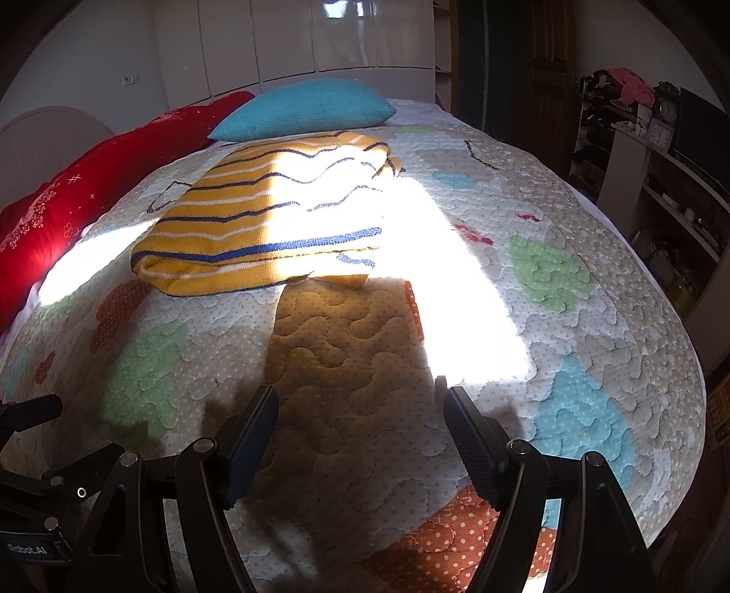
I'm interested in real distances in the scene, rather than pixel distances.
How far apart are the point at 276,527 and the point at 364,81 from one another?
2252 mm

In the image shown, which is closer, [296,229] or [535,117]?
[296,229]

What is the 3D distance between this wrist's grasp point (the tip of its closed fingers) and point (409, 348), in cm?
3.7

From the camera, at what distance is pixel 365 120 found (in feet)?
1.66

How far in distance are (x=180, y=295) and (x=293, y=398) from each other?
132 mm

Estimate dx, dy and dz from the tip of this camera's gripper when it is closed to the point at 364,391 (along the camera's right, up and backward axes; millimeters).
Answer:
(0, -1, -5)

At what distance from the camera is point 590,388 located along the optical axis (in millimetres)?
118

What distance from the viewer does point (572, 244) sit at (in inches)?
8.13

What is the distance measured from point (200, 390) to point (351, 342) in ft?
0.30

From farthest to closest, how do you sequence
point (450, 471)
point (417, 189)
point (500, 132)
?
point (500, 132)
point (417, 189)
point (450, 471)

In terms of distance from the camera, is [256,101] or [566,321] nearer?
[566,321]

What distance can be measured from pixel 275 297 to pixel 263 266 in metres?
0.02

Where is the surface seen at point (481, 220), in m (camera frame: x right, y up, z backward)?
(0.111, 0.088, -0.233)

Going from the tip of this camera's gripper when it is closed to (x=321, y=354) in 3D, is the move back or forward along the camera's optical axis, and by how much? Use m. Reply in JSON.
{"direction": "forward", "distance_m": 0.021}

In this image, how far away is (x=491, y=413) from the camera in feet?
0.39

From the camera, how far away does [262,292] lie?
18.7 centimetres

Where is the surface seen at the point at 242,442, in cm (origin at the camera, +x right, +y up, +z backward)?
(-3.7, -4.0, -7.6)

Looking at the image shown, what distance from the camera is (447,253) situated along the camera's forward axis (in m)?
0.20

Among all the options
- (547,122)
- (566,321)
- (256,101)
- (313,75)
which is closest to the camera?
(566,321)

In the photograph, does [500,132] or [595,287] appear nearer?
[595,287]

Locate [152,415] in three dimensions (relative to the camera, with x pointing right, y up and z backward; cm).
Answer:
(-12.3, -5.9, -12.4)

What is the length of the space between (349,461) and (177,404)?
103mm

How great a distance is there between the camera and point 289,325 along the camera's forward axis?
0.17m

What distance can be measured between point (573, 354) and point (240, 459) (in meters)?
0.18

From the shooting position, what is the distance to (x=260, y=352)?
0.15 meters

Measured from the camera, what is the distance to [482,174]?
12.21 inches

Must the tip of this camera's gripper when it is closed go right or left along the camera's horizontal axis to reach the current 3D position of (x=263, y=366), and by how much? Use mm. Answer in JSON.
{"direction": "left", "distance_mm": 55}
